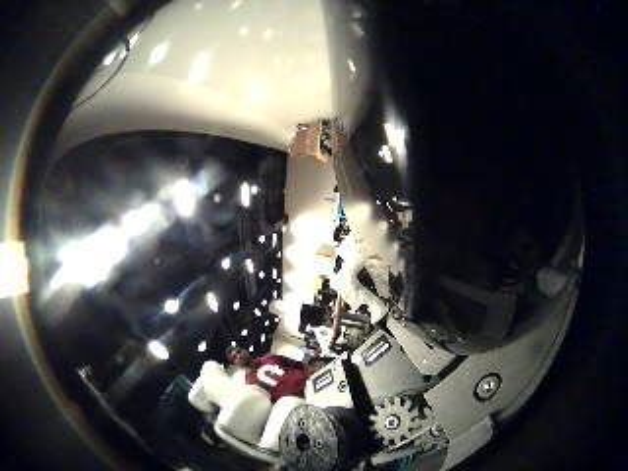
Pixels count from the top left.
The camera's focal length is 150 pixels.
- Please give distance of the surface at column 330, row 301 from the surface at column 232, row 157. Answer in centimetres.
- 400.3 centimetres
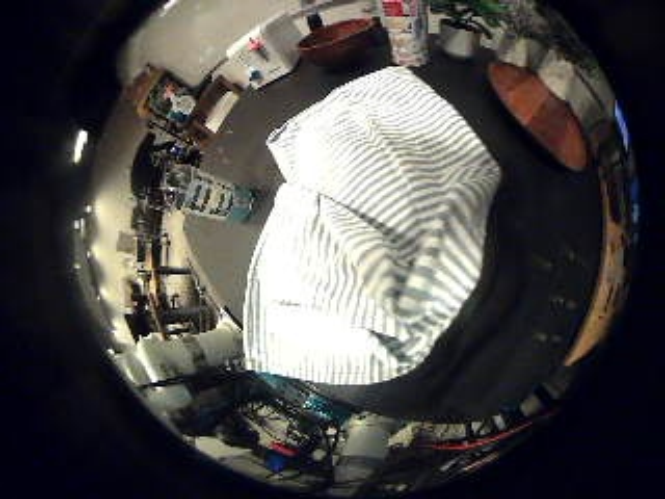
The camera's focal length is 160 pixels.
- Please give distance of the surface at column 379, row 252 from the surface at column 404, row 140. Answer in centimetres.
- 16.9 centimetres
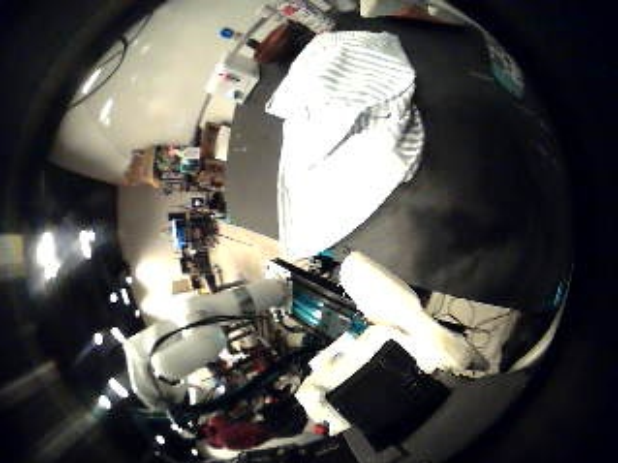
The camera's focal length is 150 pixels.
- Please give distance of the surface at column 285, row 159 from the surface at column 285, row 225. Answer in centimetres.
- 15.0 centimetres
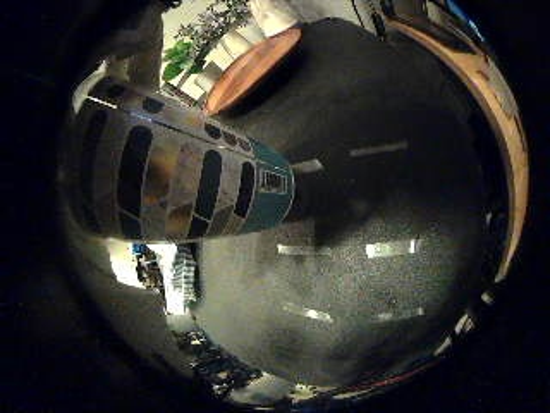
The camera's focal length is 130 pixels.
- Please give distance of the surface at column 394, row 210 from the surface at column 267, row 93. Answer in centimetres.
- 23.2 centimetres
